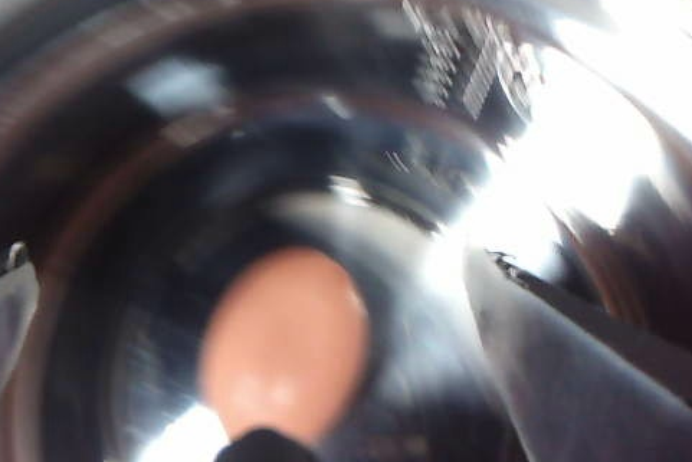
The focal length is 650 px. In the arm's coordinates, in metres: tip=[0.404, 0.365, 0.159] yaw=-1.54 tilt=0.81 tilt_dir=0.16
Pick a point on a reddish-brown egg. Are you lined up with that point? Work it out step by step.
Reddish-brown egg: pixel (285, 341)
Where the gripper would land if it went straight down: (273, 304)
Gap right in the picture ≈ 0.003 m
Gap up in the picture ≈ -0.009 m
Picture right, in the arm's axes = (cos(yaw), sin(yaw)) = (cos(-1.54), sin(-1.54)) = (0.031, -1.000)
Picture up, in the arm's axes = (-sin(yaw), cos(yaw)) = (1.000, 0.031)
Move = gap right × picture right + gap up × picture up = 0.003 × (0.031, -1.000) + (-0.009) × (1.000, 0.031) = (-0.009, -0.003) m
Target = tip + move = (0.404, 0.365) + (-0.009, -0.003) = (0.395, 0.362) m
Length of the move = √((-0.009)² + (-0.003)²) = 0.009 m
Lined up (within 0.02 m)? 0.009 < 0.02, so yes
